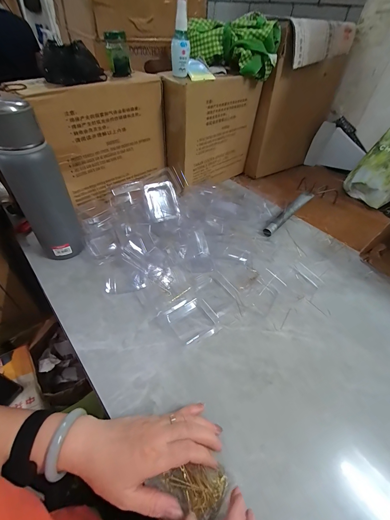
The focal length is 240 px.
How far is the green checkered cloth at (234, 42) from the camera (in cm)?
58.2
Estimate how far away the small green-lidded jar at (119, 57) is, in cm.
48.7
